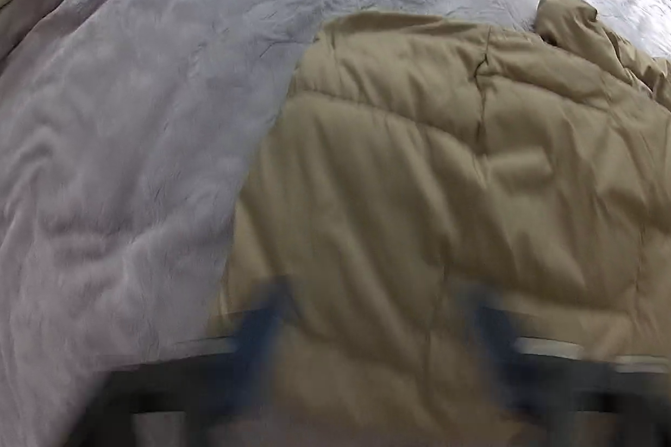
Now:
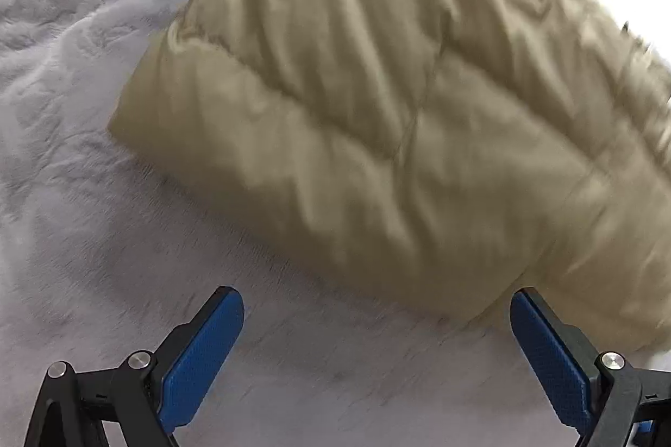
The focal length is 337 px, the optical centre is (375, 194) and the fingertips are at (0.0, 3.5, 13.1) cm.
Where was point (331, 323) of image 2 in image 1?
out of view
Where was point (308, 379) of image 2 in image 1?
out of view
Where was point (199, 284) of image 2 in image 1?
[293, 432]
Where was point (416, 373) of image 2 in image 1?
out of view
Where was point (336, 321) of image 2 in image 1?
[398, 446]
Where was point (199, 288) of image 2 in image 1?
[294, 435]
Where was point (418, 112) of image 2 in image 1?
[430, 334]
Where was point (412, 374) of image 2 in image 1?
out of view
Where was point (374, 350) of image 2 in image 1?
out of view
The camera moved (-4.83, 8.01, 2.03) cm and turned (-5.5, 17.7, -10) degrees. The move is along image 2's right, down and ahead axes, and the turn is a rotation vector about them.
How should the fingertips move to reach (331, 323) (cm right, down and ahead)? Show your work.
In image 1: out of view, so can't triangulate
Depth ≈ 15.9 cm
Right of the camera ≈ -2.2 cm
Down from the camera ≈ 6.4 cm
From the fingertips = (right, down, depth) - fingertips = (-2.2, 6.4, 15.9) - (0.0, 3.5, 13.1) = (-2.2, 2.9, 2.8) cm
If I closed now, would that point be between the fingertips? no
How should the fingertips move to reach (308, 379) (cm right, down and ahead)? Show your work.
In image 1: out of view, so can't triangulate
Depth ≈ 15.0 cm
Right of the camera ≈ -3.4 cm
Down from the camera ≈ 9.4 cm
From the fingertips = (right, down, depth) - fingertips = (-3.4, 9.4, 15.0) - (0.0, 3.5, 13.1) = (-3.4, 5.9, 1.9) cm
If I closed now, would that point be between the fingertips? no
